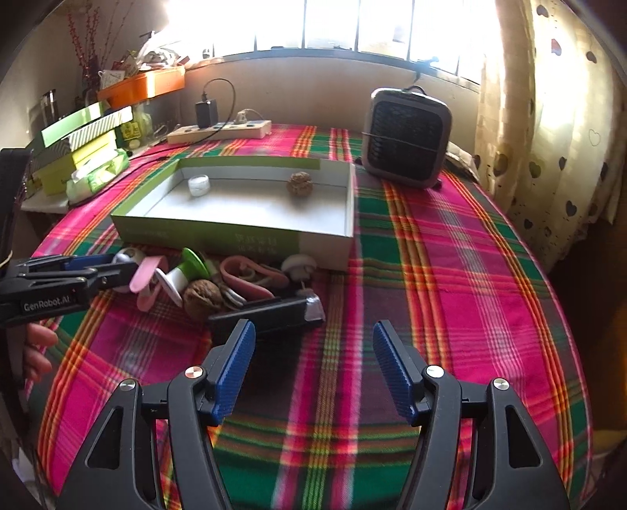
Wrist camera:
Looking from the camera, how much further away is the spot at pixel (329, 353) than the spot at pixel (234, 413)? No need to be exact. 3 centimetres
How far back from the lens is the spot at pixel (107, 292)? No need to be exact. 16 centimetres
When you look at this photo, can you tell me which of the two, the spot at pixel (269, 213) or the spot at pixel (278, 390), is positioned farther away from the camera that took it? The spot at pixel (269, 213)
